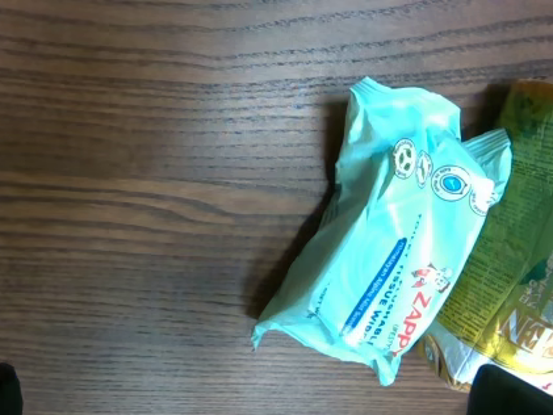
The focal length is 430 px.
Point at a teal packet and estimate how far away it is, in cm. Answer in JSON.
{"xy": [420, 183], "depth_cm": 16.0}
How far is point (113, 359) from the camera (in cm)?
20.7
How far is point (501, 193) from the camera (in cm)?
16.8
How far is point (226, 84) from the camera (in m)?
0.175
